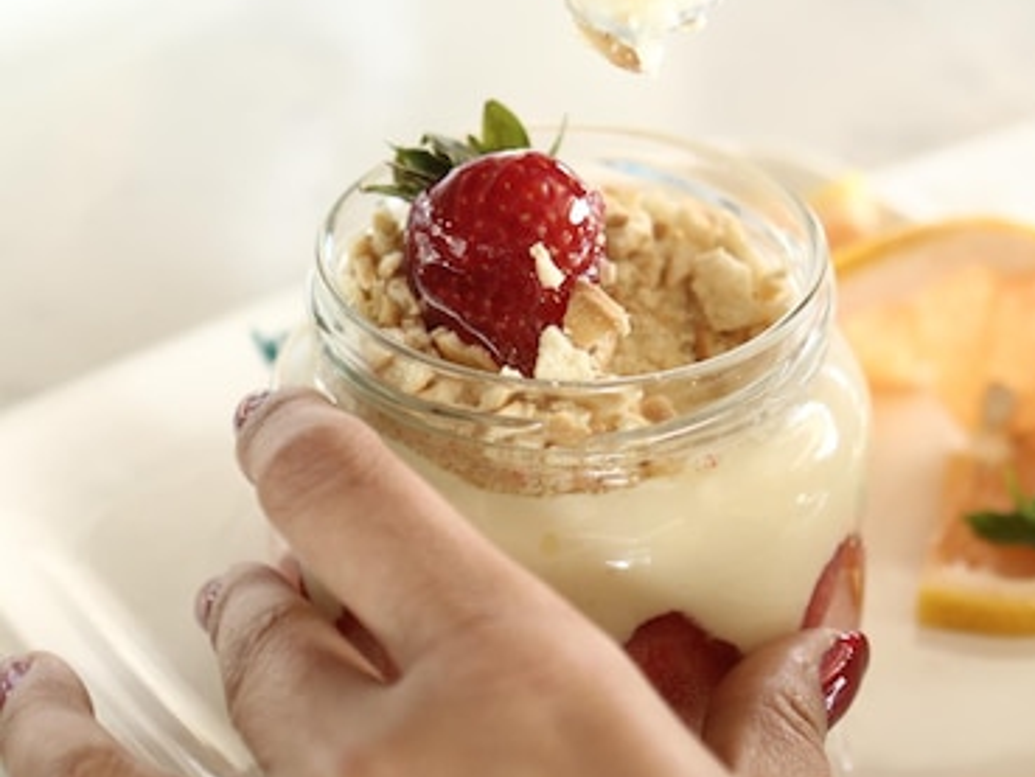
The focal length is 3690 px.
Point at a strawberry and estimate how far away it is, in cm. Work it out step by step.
Pixel: (497, 237)
Opposite edges: (486, 105), (531, 374)
Size in the image = √((531 - 486)² + (374 - 105)²) = 273 px
Real size ≈ 3.6 cm
Distance from the camera = focal length × real size / size in the image = 3690 × 3.6 / 273 = 48.7 cm
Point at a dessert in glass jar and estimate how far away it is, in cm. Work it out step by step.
Pixel: (607, 368)
Opposite edges: (354, 183), (854, 548)
Size in the image = √((854 - 354)² + (548 - 183)²) = 619 px
Real size ≈ 8.2 cm
Distance from the camera = focal length × real size / size in the image = 3690 × 8.2 / 619 = 48.9 cm
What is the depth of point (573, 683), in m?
0.422
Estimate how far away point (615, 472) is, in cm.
47.8
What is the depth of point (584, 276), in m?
0.496
